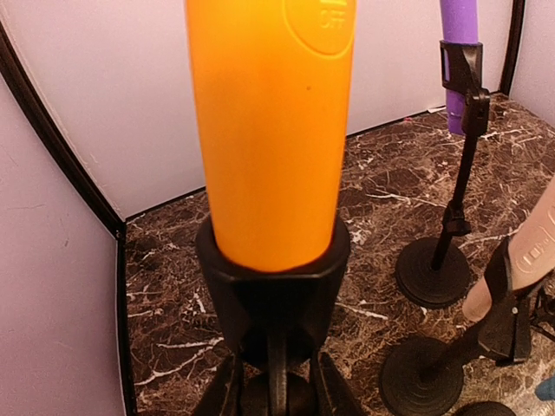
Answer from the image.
From the viewpoint of this photo, the orange microphone at (270, 130) is 1.9 inches away.
Relative to the camera, the spot at (71, 247) sits at a depth of 16.7 inches.
Between the spot at (78, 332) and the spot at (366, 113), the one that comes first in depth is the spot at (78, 332).
Along the camera's viewing axis, the spot at (152, 46) is 16.3 inches out.
In camera coordinates, the spot at (269, 204) has a depth of 2.3 inches.
The camera is separated from the spot at (153, 74) by 17.6 inches.
